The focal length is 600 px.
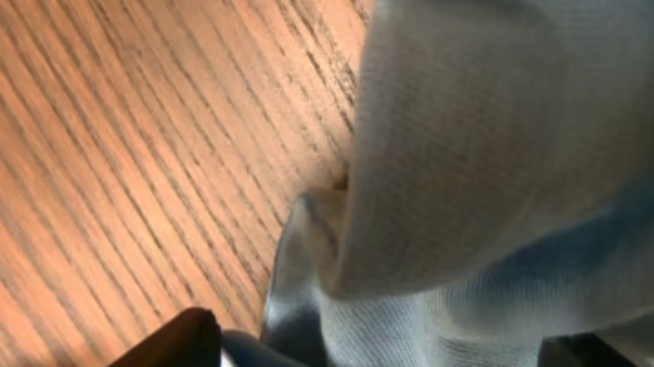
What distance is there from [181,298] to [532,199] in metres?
0.082

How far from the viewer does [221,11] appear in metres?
0.095

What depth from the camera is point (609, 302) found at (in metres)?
0.084

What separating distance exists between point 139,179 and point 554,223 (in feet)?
0.262

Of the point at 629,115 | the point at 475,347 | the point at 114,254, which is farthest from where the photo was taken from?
the point at 114,254

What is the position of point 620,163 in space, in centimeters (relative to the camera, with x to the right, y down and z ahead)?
(3.9, -0.3, 7.6)

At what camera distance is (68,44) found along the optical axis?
114 millimetres

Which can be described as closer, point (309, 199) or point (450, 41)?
point (450, 41)

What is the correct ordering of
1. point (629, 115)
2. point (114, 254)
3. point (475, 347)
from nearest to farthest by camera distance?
1. point (629, 115)
2. point (475, 347)
3. point (114, 254)

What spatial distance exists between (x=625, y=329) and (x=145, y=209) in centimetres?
9.1

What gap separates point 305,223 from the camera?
10.6 centimetres

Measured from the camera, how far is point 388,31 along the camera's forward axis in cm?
8.2

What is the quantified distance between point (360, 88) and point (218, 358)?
0.049 meters

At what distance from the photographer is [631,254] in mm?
81

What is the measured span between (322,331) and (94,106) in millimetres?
61

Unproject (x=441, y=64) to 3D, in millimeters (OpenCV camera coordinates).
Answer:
(16, -16, 79)

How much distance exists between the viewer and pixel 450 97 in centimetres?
8.0

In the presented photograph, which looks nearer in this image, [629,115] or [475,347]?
[629,115]

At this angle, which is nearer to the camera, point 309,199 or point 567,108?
point 567,108

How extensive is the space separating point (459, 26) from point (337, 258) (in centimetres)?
4.5

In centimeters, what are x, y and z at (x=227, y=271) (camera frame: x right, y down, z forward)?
(-1.9, 1.7, 12.3)

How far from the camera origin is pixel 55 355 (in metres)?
0.165

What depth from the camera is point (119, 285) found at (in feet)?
0.460
